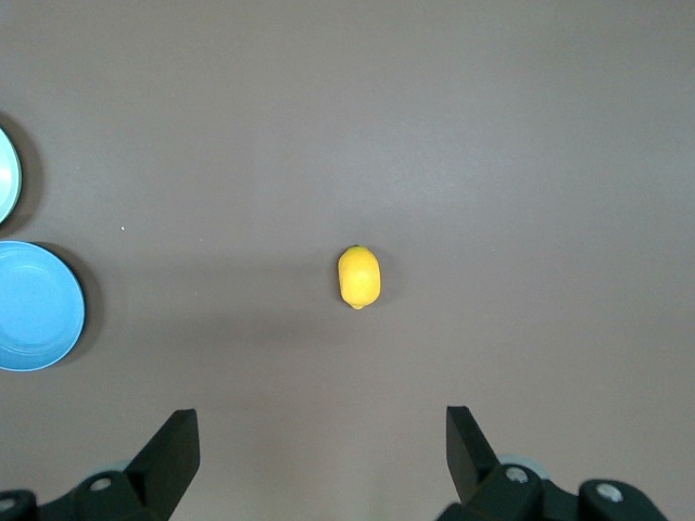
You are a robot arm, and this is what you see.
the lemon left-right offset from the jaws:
Right by 2.7 centimetres
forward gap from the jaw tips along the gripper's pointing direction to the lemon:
42.0 centimetres
